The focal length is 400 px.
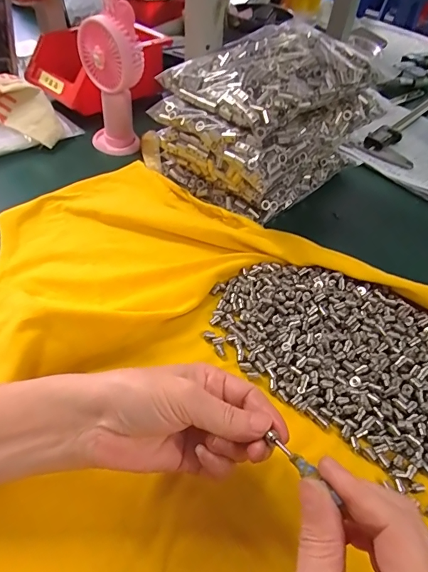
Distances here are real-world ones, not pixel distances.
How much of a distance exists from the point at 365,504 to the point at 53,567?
0.583 feet

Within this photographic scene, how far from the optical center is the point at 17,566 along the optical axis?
0.739 feet

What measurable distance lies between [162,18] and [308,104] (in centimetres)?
56.4

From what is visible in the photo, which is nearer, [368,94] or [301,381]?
[301,381]

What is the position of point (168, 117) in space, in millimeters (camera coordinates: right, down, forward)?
(-47, -175, 421)

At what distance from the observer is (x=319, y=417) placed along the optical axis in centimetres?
30.3

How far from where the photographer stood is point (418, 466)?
0.930 feet

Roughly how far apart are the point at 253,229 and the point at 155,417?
0.249 m

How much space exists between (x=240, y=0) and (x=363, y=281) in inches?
29.98

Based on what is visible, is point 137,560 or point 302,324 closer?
point 137,560

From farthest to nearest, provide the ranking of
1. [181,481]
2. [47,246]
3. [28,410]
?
[47,246]
[181,481]
[28,410]

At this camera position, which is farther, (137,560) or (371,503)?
(137,560)

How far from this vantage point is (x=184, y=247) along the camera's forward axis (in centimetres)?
40.6

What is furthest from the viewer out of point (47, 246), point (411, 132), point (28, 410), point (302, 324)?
point (411, 132)

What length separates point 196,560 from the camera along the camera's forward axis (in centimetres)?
23.8

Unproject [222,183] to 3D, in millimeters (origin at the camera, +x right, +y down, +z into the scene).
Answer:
(9, -111, 440)

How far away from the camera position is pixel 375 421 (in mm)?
296

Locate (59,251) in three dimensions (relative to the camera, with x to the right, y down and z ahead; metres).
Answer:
(-0.150, -0.034, 0.392)

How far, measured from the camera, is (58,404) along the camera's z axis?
0.724 ft

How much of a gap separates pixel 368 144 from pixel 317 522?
544mm

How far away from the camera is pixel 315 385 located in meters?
0.312

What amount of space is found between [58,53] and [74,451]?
0.566 metres

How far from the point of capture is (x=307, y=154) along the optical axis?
39.7 cm
